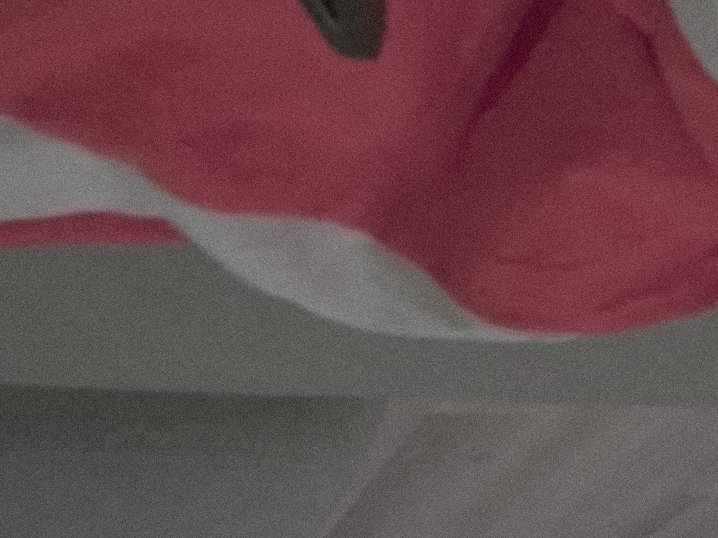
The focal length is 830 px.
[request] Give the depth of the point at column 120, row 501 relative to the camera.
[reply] 48.0cm
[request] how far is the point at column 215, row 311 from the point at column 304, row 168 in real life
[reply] 8.7cm
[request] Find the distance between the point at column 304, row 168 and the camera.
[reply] 17.4cm
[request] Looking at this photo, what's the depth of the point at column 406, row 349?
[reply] 27.3cm
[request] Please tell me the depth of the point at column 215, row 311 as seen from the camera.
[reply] 25.1cm
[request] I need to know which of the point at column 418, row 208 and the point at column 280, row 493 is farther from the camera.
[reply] the point at column 280, row 493
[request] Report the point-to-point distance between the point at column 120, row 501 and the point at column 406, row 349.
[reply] 25.9cm
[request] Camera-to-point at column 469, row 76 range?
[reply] 16.0cm
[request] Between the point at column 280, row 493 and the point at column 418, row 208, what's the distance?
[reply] 35.8cm
